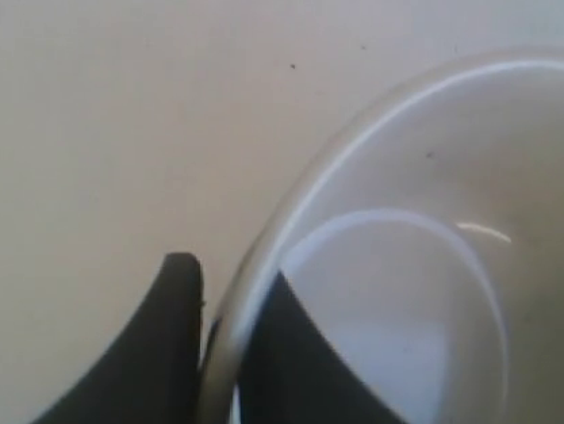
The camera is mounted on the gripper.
The range from the camera to the surface at (471, 26) is seventeen centimetres.
From where the picture was taken, the surface at (103, 145) is about sixteen centimetres away.
The surface at (15, 415) lies at roughly seventeen centimetres from the camera.
By my estimate, the surface at (99, 152) is sixteen centimetres from the camera.
Seen from the camera, the surface at (42, 6) lies at a depth of fifteen centimetres.
The Euclidean distance from the surface at (15, 415) to the surface at (106, 98) measures eight centimetres.
